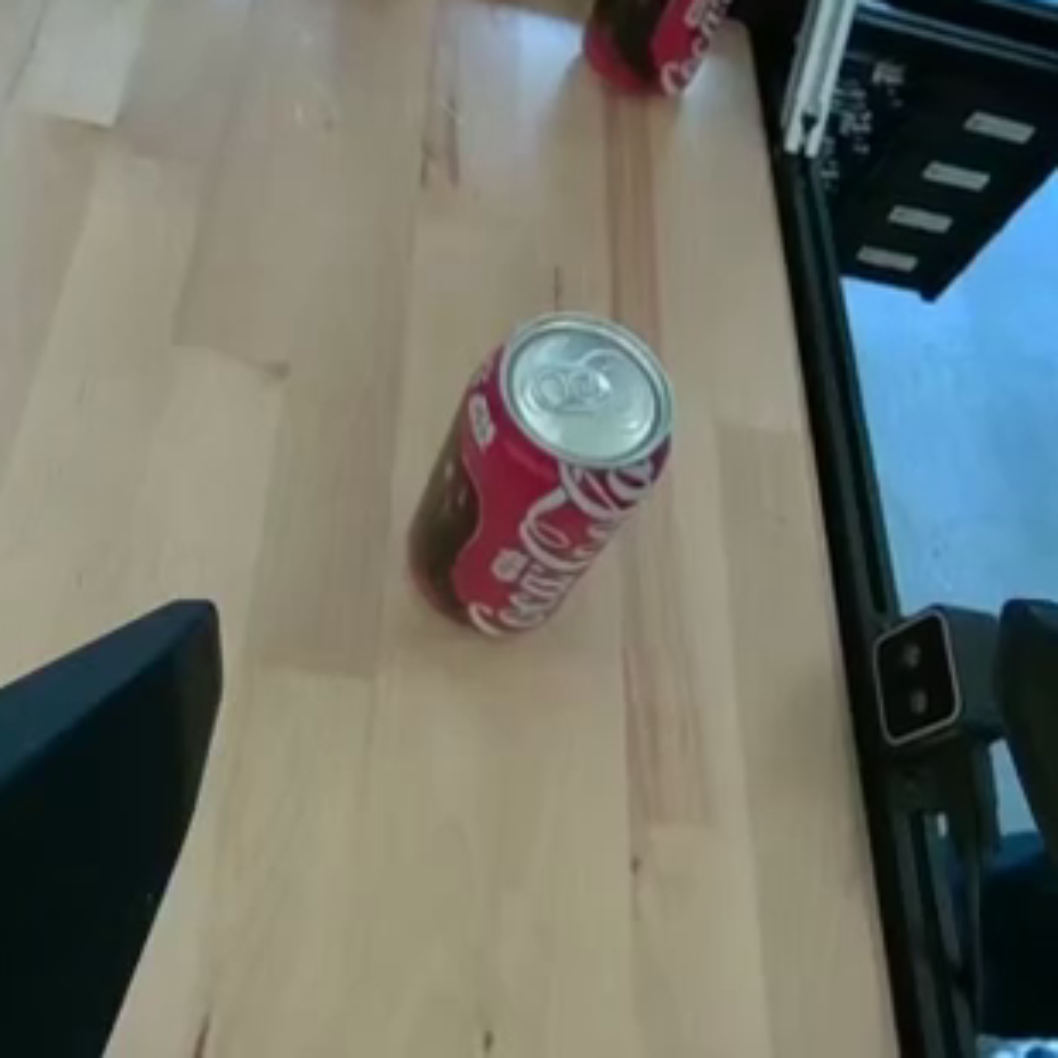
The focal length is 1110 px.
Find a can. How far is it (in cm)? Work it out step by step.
Location: (546, 470)
Endpoints: (461, 412), (613, 534)
Apparent size = √((613 − 461)² + (534 − 412)²) = 195 px
Real size ≈ 6.0 cm
Depth = focal length × real size / apparent size = 1110 × 6.0 / 195 = 34.2 cm
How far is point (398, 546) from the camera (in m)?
0.429
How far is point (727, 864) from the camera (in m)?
0.398
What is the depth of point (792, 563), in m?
0.473
